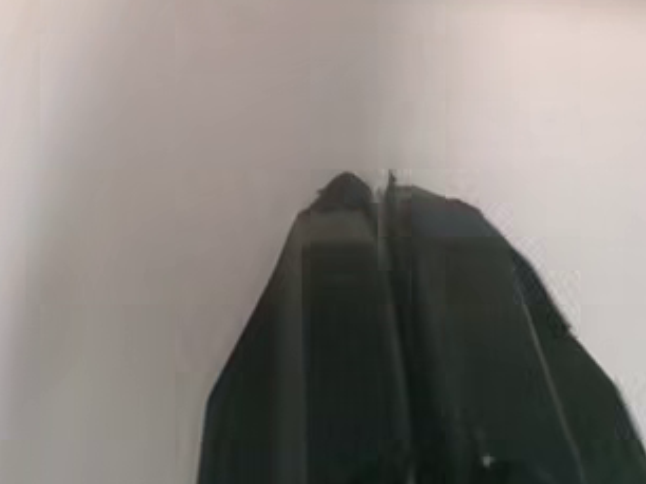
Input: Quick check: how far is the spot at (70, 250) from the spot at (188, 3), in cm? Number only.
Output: 3.5
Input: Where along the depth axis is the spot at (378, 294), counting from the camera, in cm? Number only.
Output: 7.3
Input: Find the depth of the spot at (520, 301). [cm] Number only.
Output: 7.2
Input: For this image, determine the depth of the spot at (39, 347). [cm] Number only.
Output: 9.9
